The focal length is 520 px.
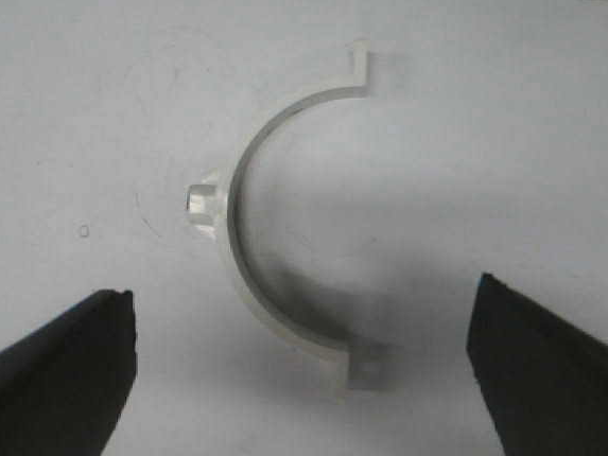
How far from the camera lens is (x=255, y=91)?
0.240m

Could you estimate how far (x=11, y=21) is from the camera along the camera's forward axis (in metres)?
0.248

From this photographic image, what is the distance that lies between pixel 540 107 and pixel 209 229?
0.160 meters

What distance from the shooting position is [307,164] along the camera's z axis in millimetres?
239

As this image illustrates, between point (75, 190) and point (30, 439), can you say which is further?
point (75, 190)

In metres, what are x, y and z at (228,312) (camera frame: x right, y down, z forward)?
(-0.034, 0.038, 0.240)

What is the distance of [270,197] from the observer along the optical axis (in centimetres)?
23.9

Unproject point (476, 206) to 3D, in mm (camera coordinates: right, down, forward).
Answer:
(78, -10, 235)

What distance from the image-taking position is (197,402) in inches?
9.44

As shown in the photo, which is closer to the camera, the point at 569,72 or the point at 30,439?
the point at 30,439

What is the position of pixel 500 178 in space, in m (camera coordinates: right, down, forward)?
(0.088, -0.022, 0.234)

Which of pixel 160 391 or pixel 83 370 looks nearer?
pixel 83 370

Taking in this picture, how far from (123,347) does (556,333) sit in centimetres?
8.3

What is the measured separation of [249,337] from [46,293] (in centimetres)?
9.7

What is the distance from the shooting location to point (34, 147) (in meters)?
0.246

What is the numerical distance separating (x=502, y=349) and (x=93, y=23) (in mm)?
232

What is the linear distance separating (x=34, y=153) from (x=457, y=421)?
22.9 cm

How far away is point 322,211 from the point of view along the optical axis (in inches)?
9.37

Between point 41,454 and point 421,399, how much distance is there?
0.603 feet

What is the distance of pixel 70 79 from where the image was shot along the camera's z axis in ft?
0.805

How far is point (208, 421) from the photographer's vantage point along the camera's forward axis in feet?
0.786
